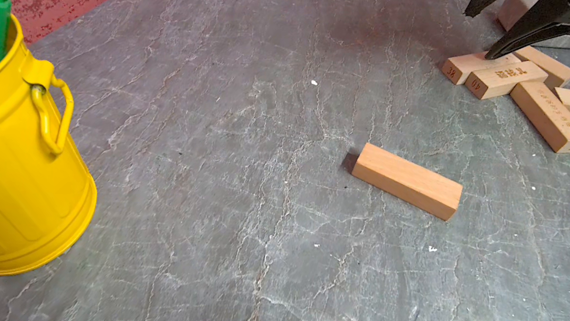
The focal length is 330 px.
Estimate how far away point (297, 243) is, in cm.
22.9
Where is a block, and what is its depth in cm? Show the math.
Pixel: (385, 170)
Edge pixels: (400, 198), (416, 164)
Apparent size = sqrt((416 - 400)^2 + (198 - 164)^2) = 38 px
Real size: about 2.8 cm
Distance from the camera = focal length * real size / apparent size = 330 * 2.8 / 38 = 24.3 cm
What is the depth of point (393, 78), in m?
0.342
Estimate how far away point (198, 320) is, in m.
0.197
